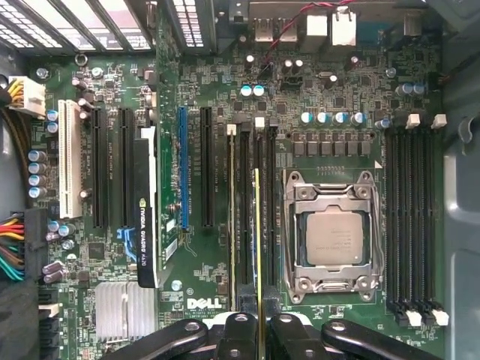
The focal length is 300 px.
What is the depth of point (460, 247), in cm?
22.0
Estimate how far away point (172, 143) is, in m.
0.187
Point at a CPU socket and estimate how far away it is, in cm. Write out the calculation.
Pixel: (327, 235)
Endpoints: (330, 184), (334, 292)
Size in pixels = sqrt((334 - 330)**2 + (292 - 184)**2) = 108 px
Physical size ~ 8.4 cm
Depth = focal length * physical size / size in pixels = 300 * 8.4 / 108 = 23.3 cm
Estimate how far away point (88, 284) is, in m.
0.227
